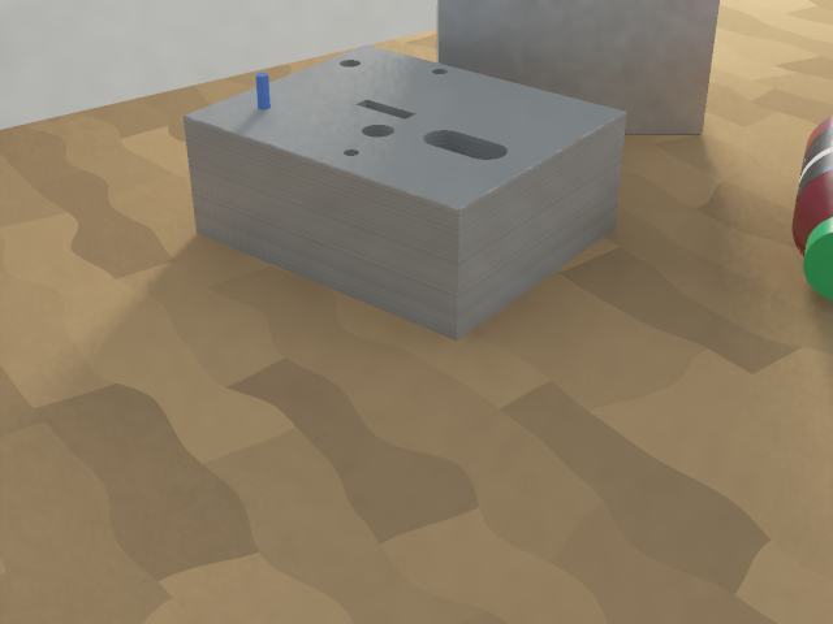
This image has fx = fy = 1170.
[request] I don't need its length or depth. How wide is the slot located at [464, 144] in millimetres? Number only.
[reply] 17
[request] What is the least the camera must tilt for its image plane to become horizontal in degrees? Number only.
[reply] 59
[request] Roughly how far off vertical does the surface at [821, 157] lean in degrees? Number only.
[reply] 47
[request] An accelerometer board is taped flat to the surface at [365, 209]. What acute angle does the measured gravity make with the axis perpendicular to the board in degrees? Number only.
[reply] 90
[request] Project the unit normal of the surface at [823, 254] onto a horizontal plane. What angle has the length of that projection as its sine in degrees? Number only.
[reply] 90
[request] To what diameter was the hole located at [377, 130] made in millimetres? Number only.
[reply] 13
